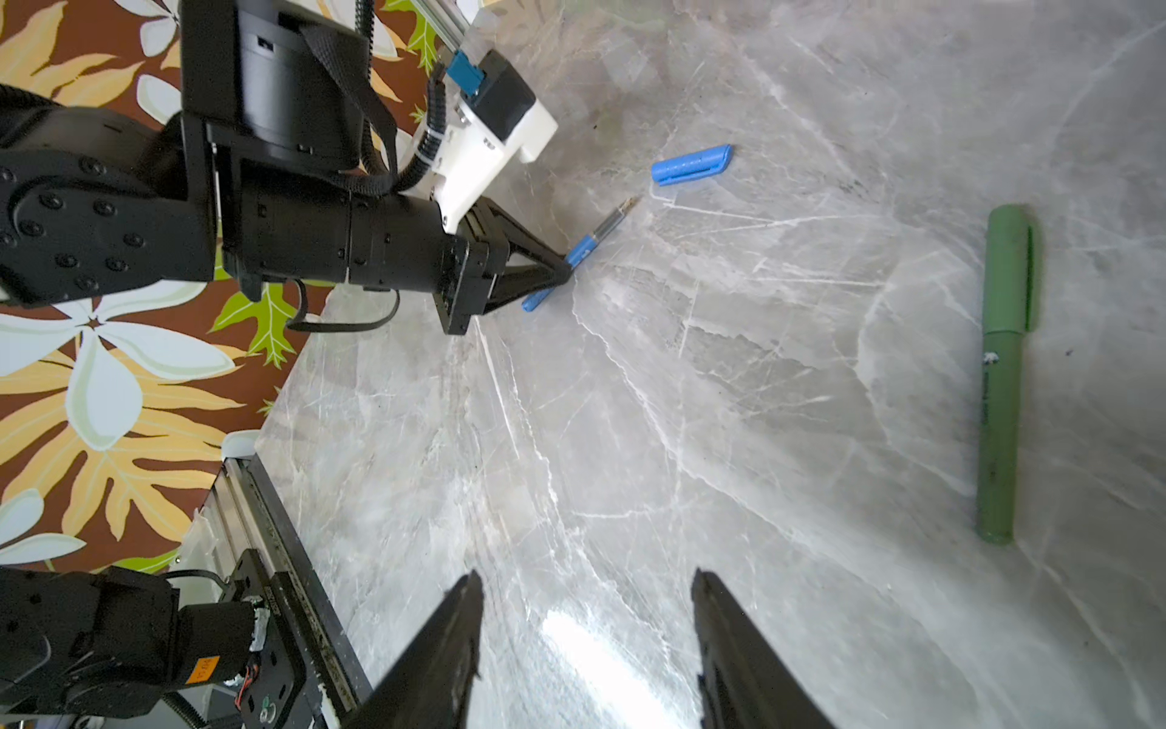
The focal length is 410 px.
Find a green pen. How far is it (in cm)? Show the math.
Location: (1003, 378)
Endpoints: (997, 543), (1016, 204)
Apparent size = √((1016 - 997)² + (543 - 204)²) = 340 px
Real size ≈ 13.8 cm
Distance = focal length · real size / apparent size = 410 · 13.8 / 340 = 16.6 cm
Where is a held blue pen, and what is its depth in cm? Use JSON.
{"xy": [590, 245], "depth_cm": 33.0}
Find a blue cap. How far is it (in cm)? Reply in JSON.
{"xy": [690, 167], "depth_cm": 29.6}
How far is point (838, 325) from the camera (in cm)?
21.7
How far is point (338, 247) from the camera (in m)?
0.23
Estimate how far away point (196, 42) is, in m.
0.17
